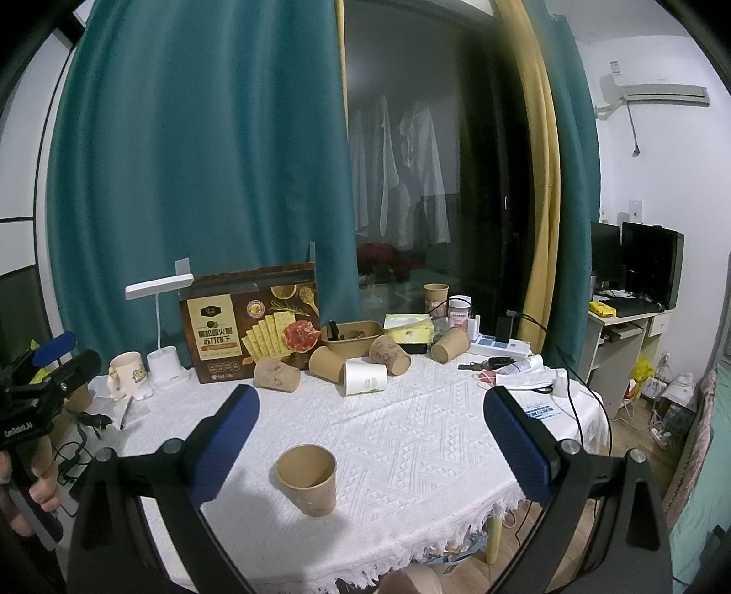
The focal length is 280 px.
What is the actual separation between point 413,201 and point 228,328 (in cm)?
102.2

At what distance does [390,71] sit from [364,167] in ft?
1.812

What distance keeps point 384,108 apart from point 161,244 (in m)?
1.075

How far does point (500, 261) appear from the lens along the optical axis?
1.166 meters

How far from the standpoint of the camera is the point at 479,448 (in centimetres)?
39.6

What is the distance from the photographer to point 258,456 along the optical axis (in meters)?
0.395

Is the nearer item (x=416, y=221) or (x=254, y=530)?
(x=254, y=530)

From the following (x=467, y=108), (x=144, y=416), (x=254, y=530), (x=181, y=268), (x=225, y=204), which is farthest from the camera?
(x=467, y=108)

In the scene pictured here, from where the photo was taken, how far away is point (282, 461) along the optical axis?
0.987 feet

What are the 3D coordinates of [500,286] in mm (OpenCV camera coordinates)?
(600, -88, 1193)

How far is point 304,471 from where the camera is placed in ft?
1.065

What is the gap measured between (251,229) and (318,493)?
25.11 inches

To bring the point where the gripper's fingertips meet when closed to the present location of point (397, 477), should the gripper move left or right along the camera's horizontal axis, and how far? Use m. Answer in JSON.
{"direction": "right", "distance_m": 0.038}

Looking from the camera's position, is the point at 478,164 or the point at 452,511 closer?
the point at 452,511

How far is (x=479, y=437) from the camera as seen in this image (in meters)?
0.421

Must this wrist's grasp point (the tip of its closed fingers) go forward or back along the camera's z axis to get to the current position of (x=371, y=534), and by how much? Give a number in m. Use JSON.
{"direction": "forward", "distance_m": 0.137}

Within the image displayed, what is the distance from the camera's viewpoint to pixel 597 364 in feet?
4.196

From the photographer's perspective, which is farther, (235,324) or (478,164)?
(478,164)

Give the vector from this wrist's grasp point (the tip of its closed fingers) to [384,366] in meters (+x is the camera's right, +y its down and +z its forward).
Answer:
(0.029, 0.092, 0.455)

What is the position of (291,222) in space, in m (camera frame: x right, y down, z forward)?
(-0.211, -0.222, 0.701)

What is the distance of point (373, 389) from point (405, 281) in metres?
0.846

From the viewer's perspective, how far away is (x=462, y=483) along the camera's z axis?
1.096ft

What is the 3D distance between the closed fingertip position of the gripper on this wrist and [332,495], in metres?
0.267

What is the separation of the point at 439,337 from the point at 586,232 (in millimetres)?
768

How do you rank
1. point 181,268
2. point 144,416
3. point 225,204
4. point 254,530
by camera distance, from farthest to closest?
point 225,204
point 181,268
point 144,416
point 254,530

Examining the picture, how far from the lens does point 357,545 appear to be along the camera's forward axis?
0.249 m

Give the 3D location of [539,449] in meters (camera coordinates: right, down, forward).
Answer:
(0.050, 0.043, 0.065)
